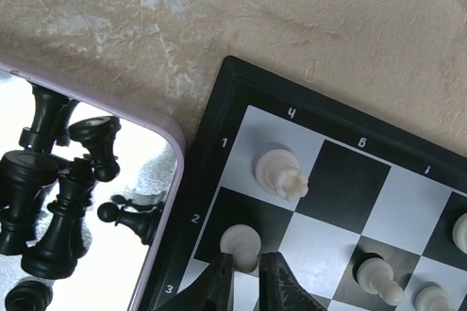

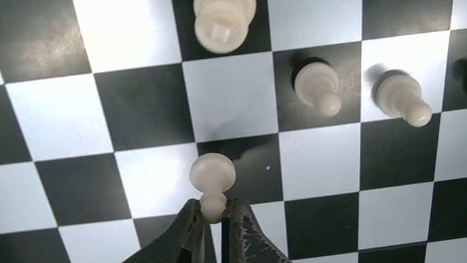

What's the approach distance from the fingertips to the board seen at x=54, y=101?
Approx. 1.2 inches
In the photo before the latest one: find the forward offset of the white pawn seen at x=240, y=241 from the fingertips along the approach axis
Approx. 0.5 inches
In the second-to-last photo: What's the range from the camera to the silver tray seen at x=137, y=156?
Approx. 6.3 inches
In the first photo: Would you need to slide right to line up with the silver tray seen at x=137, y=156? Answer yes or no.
No
